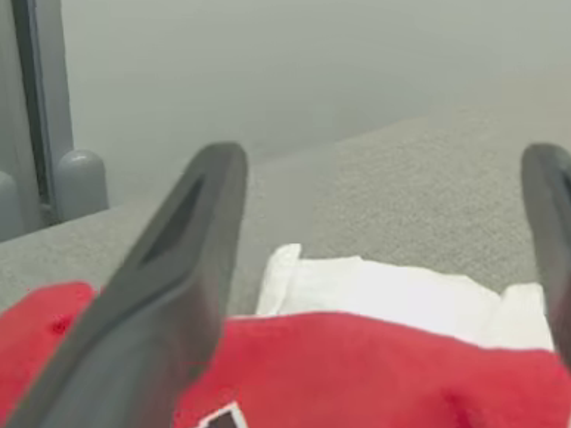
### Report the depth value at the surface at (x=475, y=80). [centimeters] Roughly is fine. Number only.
81

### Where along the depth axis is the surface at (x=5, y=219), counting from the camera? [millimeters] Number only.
631

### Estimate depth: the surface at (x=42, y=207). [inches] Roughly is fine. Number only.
25

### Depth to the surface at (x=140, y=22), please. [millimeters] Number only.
595

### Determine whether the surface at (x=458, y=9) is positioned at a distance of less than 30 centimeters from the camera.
no

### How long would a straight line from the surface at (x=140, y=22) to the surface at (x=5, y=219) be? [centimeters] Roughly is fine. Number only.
19

